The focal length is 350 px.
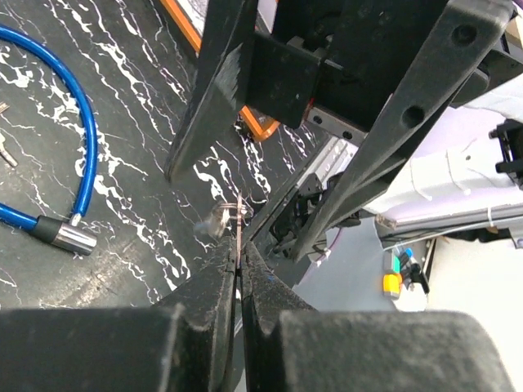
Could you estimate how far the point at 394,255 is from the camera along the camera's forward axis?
3.074 ft

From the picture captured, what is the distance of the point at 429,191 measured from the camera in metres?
0.51

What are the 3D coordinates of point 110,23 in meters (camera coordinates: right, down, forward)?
(-0.203, -0.231, 0.462)

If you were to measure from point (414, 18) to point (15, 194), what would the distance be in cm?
36.6

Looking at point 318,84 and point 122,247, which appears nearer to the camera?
point 318,84

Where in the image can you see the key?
(238,232)

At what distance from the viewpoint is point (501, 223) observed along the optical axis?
30.21 inches

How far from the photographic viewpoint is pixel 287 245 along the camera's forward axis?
0.62 metres

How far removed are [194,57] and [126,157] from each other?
0.753 ft

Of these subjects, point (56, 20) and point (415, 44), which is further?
point (56, 20)

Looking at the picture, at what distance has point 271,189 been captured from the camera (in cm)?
64.3

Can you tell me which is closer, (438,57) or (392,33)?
(438,57)

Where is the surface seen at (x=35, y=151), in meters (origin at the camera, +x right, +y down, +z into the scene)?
(-0.238, -0.047, 0.358)

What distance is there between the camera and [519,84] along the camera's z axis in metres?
0.28

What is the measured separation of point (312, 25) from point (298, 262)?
0.51 meters

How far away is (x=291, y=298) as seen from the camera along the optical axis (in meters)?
0.08

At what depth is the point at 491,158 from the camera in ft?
1.46
